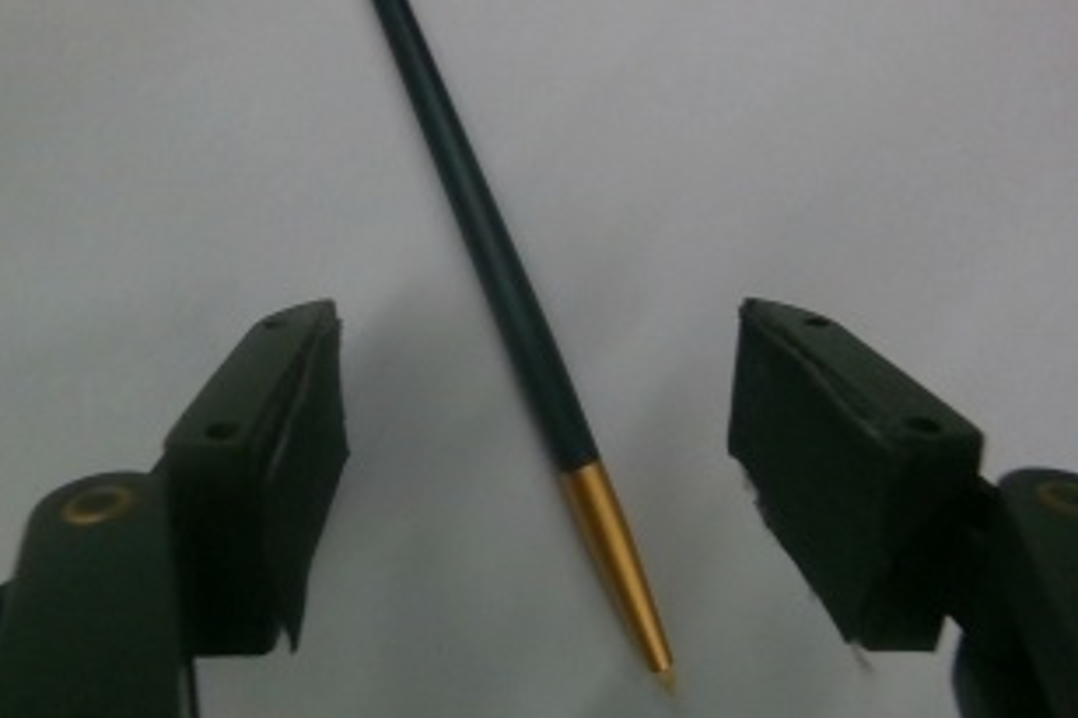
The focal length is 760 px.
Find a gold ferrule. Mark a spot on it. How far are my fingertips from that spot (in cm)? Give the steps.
Where the fingertips would meet: at (530, 358), depth ~ 11.4 cm
Gold ferrule: at (586, 481), depth ~ 12.9 cm
Forward = object depth - fingertip depth = 12.9 - 11.4 = 1.5 cm
Right of the fingertips ~ 1.1 cm
Down from the fingertips ~ 2.2 cm
Straight-line distance = sqrt(forward**2 + right**2 + down**2) = sqrt(1.5**2 + 1.1**2 + 2.2**2) = 2.9 cm
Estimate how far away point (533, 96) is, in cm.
14.0
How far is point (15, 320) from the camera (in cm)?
12.0
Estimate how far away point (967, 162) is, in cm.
15.5
